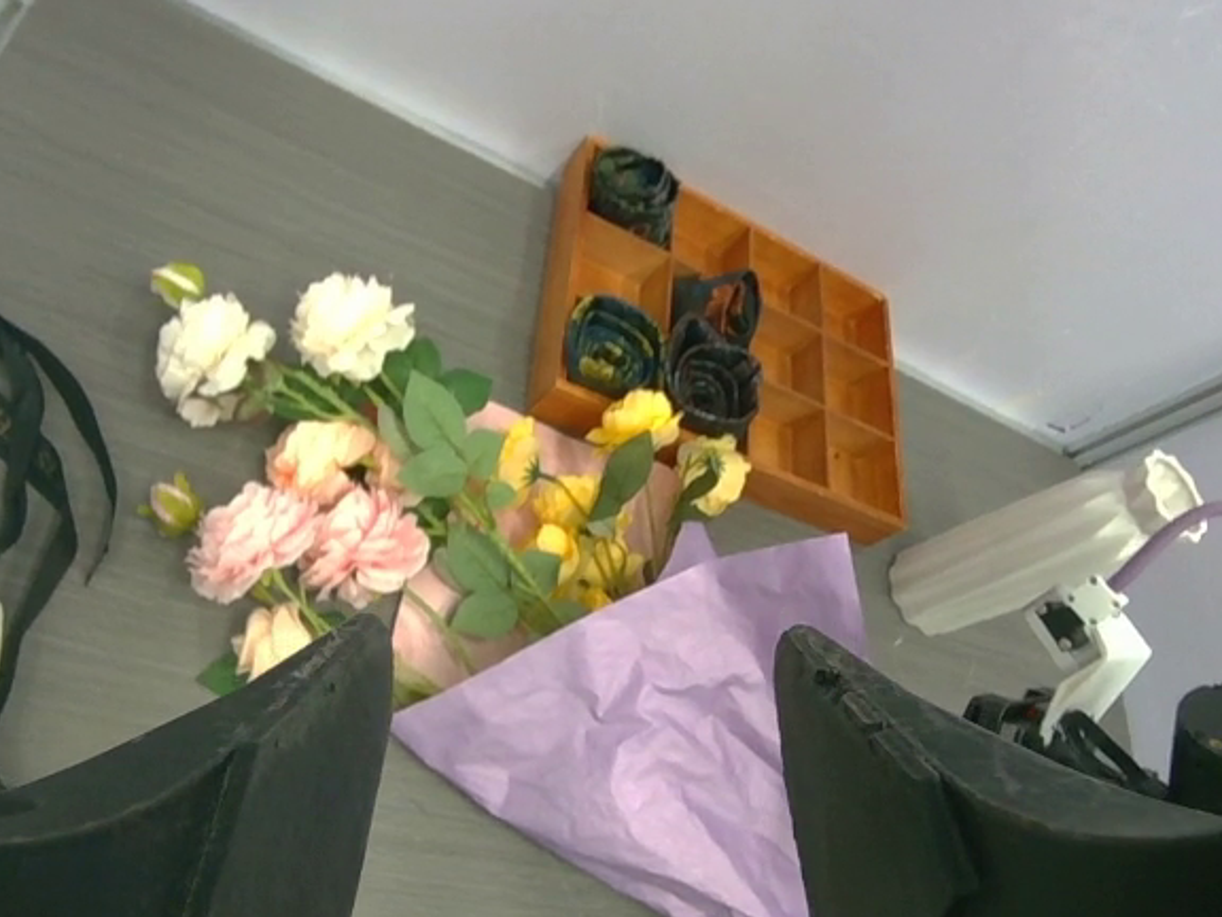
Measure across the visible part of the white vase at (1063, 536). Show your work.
Physical size ≈ 24.2 cm
Edges: (898, 605), (1192, 484)
Size in the image = √((1192 - 898)² + (605 - 484)²) = 318 px
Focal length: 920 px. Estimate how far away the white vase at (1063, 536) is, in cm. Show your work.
Distance = focal length × physical size / size in the image = 920 × 24.2 / 318 = 70.0 cm
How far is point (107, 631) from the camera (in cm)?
48.4
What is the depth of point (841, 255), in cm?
86.4
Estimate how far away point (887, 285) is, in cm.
89.2
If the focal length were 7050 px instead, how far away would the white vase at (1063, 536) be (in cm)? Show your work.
Distance = focal length × physical size / size in the image = 7050 × 24.2 / 318 = 536.5 cm
